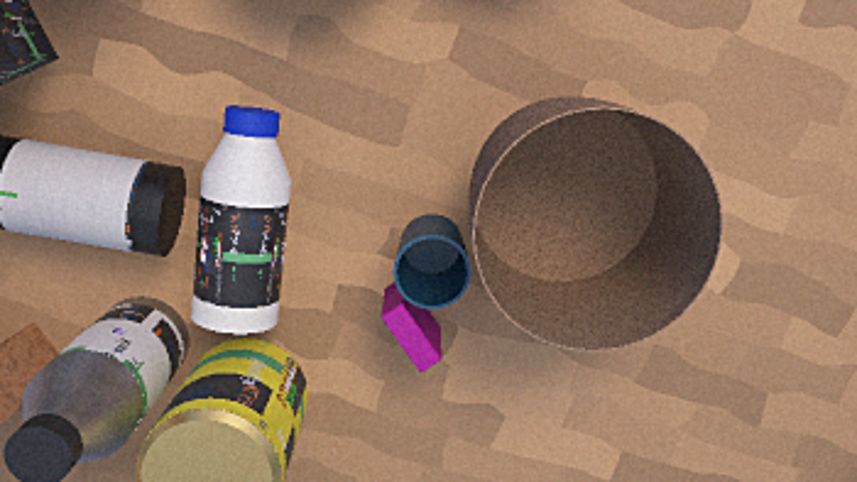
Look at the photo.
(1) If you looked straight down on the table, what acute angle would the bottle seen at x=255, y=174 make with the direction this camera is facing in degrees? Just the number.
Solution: 8
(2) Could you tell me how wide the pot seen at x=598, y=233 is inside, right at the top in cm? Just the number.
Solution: 11.9
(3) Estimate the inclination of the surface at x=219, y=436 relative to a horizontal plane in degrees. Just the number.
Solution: 1
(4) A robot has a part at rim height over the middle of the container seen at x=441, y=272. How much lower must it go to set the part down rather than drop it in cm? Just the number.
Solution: 5.9
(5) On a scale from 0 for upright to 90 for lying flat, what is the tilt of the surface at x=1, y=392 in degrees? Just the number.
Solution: 0
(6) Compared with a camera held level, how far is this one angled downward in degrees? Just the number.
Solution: 76
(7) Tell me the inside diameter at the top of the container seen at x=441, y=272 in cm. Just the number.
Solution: 3.8
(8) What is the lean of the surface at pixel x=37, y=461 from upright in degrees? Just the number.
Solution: 90
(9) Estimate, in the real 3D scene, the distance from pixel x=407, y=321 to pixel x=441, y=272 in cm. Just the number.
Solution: 5.6
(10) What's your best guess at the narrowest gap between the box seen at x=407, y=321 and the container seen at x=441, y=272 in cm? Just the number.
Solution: 0.5
